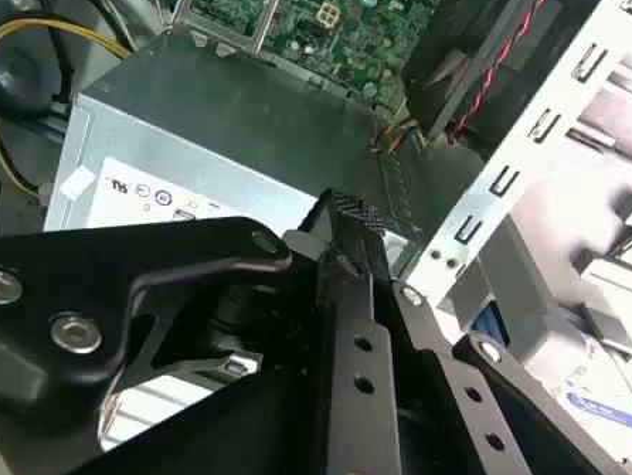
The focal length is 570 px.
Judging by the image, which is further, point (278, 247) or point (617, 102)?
point (617, 102)

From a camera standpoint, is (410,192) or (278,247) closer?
(278,247)

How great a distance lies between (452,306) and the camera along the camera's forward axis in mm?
429

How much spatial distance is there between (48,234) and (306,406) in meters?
0.05

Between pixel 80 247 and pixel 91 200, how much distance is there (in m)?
0.14

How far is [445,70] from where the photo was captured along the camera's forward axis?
0.23 metres

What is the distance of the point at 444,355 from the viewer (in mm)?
111

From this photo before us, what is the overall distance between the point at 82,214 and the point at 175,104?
0.06 metres

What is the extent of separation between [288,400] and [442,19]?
21.4cm

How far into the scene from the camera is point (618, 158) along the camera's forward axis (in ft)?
1.18

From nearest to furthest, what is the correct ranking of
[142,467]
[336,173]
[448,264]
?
[142,467]
[448,264]
[336,173]

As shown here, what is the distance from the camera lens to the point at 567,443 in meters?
0.10

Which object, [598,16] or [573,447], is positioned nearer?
[573,447]

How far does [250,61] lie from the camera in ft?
1.05

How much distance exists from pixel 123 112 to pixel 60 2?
171 mm

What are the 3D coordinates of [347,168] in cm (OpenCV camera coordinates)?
(1.4, -3.1, 25.6)

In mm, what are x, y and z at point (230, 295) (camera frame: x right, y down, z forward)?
(-16, 11, 108)

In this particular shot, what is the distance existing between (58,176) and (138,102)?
4.2cm

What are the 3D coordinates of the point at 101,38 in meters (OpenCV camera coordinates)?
(-0.117, -0.108, 0.306)

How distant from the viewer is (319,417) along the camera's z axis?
0.07m

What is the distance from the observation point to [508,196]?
0.20 meters

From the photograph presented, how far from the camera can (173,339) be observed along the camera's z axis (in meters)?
0.10

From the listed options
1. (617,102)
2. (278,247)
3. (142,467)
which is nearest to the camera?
(142,467)
